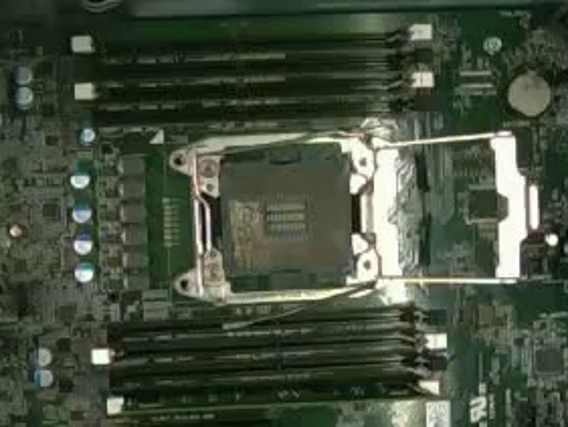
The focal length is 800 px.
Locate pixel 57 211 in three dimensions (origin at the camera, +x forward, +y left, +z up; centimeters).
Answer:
(34.3, 10.0, 0.1)

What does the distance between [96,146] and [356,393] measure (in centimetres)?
16.0

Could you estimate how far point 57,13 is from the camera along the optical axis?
1.070ft

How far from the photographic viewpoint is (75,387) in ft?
1.131

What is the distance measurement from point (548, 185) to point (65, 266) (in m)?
0.225

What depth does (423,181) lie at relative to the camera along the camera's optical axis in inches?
14.91

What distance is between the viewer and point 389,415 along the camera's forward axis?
376 millimetres

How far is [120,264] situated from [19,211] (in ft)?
0.167

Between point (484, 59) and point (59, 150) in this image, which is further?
point (484, 59)

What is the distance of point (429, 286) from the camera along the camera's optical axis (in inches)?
14.92

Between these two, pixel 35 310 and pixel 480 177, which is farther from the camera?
pixel 480 177

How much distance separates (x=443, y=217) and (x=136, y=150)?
0.471 ft

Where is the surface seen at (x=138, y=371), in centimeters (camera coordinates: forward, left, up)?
(34.8, 6.5, -7.0)

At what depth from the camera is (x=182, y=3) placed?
344 millimetres

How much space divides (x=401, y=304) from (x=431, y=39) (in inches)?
4.62

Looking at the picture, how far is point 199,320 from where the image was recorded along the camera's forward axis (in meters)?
0.356

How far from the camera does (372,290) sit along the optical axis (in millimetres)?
372

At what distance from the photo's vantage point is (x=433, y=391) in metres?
0.365

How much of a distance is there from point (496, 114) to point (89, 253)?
0.196 metres

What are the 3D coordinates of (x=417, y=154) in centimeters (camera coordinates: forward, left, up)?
(37.8, -5.9, 2.6)

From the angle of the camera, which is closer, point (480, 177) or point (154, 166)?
point (154, 166)
